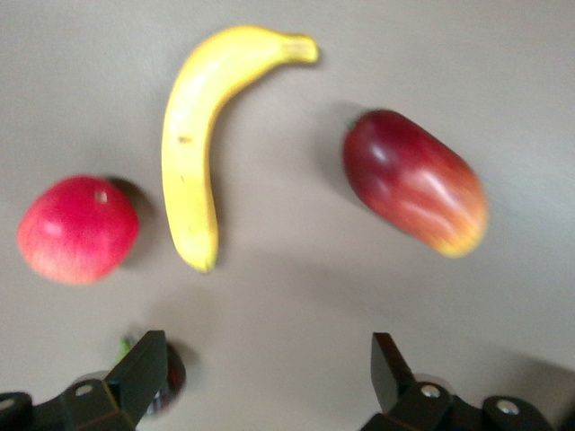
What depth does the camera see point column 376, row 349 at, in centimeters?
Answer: About 13.9 centimeters.
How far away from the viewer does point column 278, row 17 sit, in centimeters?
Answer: About 24.8 centimeters from the camera.
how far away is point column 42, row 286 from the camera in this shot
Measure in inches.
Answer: Its depth is about 12.6 inches.
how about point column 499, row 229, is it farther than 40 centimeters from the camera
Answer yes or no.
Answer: No.
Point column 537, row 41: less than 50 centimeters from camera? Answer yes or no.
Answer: Yes.
